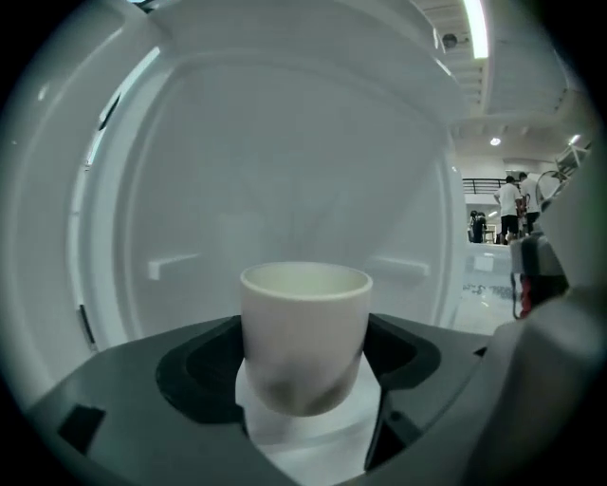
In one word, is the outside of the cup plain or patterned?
Plain
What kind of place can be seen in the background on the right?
It is a bright indoor space with ceiling lights and people standing in it.
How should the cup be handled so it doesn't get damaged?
Hold it upright with a gentle, steady grip and set it down softly, since it could chip or break.
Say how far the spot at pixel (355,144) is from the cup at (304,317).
21 cm
